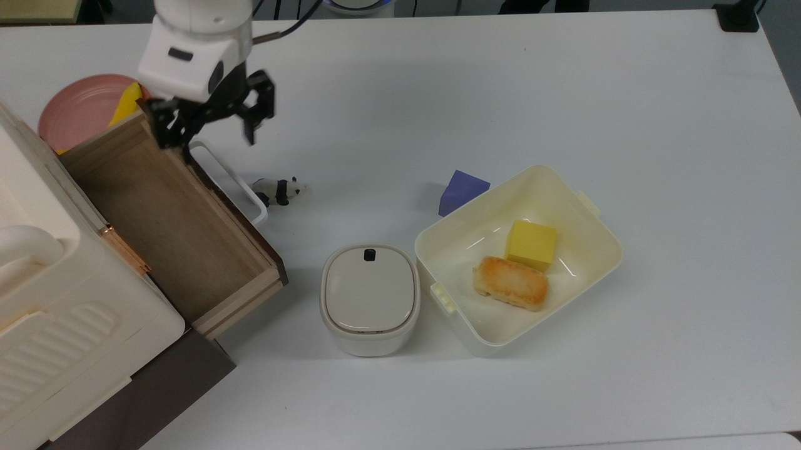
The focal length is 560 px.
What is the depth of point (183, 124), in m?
0.635
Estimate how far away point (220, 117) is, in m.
0.646
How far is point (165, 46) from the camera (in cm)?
50.3
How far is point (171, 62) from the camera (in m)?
0.500
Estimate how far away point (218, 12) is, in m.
0.491
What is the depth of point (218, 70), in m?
0.518
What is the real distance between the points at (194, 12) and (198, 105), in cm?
14.5
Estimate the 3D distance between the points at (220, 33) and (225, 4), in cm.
2.8
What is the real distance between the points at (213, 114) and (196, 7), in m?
0.169
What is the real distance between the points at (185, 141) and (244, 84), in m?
0.108
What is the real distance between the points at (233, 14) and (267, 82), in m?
0.145
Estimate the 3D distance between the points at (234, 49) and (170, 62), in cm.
5.9
